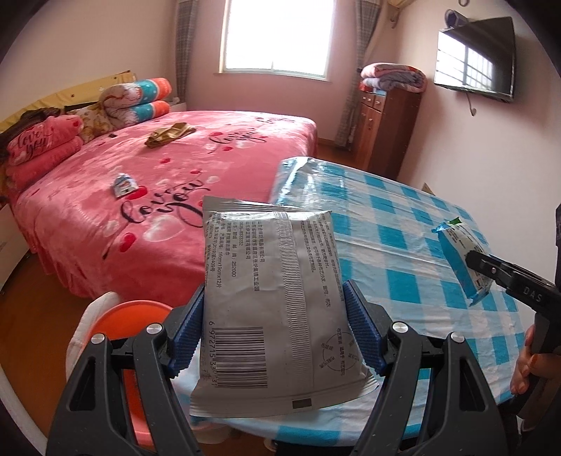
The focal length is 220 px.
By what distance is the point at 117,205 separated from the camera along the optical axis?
513mm

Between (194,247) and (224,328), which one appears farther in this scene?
(194,247)

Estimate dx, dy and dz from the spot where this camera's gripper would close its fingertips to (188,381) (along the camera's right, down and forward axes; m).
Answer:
(-0.086, 0.112, 0.025)

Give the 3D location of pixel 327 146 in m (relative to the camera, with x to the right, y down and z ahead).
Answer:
(0.642, -1.052, 2.548)

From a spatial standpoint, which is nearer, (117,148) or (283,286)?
(283,286)

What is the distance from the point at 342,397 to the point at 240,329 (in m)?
0.062

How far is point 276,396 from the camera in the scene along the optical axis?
0.077m

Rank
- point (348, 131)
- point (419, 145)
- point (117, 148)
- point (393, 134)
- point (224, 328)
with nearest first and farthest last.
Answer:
point (224, 328)
point (117, 148)
point (419, 145)
point (393, 134)
point (348, 131)

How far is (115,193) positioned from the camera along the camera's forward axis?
56.6 cm

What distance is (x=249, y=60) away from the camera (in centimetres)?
220.1

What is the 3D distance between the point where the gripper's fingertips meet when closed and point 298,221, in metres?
0.043

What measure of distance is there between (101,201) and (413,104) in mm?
1996

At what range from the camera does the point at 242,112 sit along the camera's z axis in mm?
1686

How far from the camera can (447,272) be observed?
28.9 cm

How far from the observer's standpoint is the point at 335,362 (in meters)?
0.087

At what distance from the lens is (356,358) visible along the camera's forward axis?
89 millimetres

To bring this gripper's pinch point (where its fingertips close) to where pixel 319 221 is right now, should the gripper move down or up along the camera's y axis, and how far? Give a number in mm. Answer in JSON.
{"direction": "up", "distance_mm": 40}

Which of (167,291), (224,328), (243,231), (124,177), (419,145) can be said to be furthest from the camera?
(419,145)

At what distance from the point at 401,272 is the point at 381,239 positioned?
74 millimetres

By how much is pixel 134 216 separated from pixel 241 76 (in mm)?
2654

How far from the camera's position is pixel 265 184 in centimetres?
63.1

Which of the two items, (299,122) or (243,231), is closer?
(243,231)

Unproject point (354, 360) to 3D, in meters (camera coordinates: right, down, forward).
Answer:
(0.039, 0.066, 0.088)

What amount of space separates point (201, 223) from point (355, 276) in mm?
354

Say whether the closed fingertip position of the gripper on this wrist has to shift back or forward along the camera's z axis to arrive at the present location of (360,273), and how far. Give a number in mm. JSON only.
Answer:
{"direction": "forward", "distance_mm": 145}

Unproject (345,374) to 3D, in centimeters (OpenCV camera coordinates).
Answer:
(3.4, 7.2, 8.4)

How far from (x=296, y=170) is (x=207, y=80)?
2831 mm
